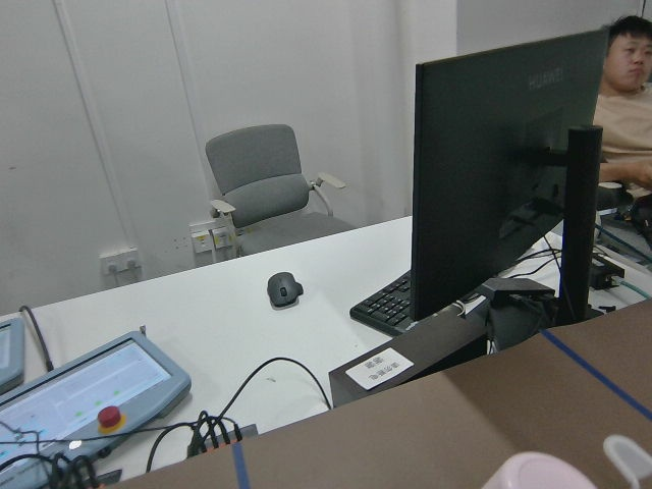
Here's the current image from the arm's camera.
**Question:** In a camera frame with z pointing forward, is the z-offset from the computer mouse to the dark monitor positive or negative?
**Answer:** negative

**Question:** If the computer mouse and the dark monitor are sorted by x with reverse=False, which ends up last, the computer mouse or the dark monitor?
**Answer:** the dark monitor

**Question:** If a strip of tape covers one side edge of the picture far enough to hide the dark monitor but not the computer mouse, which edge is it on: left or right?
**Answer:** right

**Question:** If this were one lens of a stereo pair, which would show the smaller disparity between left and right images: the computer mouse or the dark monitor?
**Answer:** the computer mouse

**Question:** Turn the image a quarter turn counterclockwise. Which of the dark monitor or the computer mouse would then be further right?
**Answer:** the computer mouse

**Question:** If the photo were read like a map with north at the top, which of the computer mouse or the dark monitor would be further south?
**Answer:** the computer mouse

